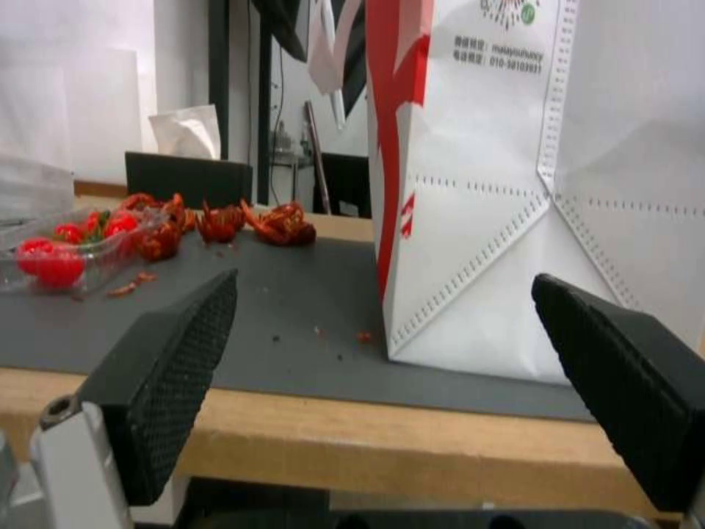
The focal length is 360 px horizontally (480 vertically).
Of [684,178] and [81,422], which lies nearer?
[81,422]

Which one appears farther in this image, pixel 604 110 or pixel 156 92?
pixel 156 92

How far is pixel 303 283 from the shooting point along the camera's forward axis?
0.39 m

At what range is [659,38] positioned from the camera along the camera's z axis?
21.2cm

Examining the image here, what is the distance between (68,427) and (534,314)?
25.3 centimetres

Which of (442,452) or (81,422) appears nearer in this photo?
(81,422)

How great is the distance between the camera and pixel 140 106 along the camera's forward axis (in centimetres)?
77.1

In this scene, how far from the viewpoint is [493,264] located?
0.24 meters

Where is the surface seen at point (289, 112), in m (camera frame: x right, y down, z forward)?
(-0.459, -0.798, 2.528)

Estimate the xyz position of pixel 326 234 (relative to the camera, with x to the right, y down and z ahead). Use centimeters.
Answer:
(-5.0, -3.8, 64.2)

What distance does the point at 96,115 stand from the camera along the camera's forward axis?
2.481ft

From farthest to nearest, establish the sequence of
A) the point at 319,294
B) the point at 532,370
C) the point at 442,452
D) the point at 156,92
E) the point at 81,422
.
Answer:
the point at 156,92 → the point at 319,294 → the point at 532,370 → the point at 442,452 → the point at 81,422

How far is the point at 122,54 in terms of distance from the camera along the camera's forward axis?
2.388 ft

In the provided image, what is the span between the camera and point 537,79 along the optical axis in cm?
22.6

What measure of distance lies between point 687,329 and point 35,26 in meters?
1.13

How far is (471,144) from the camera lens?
0.23 meters

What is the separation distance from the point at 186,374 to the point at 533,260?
226mm

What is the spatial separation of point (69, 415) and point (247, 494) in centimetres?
14.0

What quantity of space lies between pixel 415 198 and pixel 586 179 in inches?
4.46

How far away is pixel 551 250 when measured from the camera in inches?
9.47

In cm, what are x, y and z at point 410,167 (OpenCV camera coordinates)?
(3.7, -4.7, 23.2)

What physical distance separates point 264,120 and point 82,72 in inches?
24.98

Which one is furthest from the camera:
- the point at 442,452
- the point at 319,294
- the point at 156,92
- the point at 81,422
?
the point at 156,92
